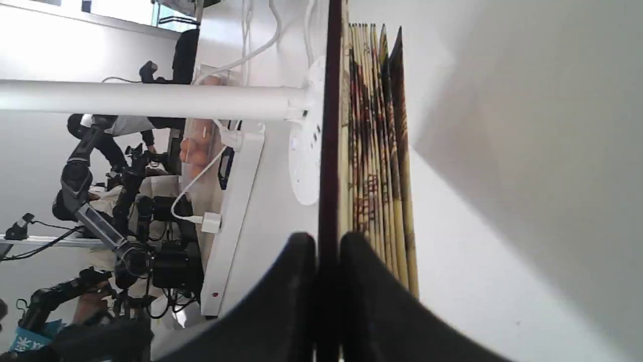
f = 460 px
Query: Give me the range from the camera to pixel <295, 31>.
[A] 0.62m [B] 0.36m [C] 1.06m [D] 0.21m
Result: A
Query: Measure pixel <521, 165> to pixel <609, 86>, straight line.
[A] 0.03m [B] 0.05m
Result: B
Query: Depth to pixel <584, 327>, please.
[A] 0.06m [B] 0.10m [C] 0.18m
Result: C
